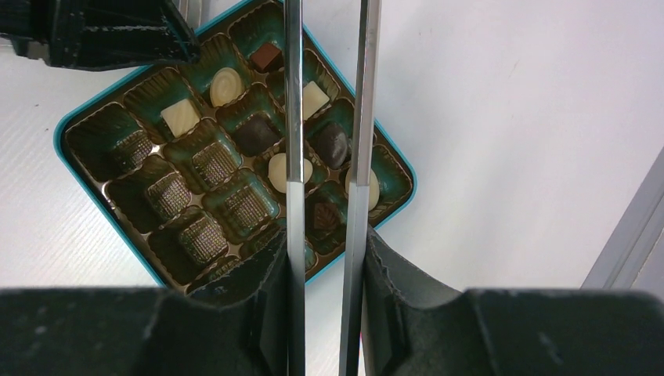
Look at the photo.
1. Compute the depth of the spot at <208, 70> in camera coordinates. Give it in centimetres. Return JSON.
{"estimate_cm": 25.6}
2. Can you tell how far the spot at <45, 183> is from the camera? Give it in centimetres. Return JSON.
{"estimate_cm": 26.2}
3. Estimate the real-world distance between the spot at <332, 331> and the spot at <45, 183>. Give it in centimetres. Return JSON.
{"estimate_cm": 25.7}
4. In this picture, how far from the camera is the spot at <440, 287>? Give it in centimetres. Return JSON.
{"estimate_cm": 7.7}
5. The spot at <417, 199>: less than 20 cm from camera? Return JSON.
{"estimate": false}
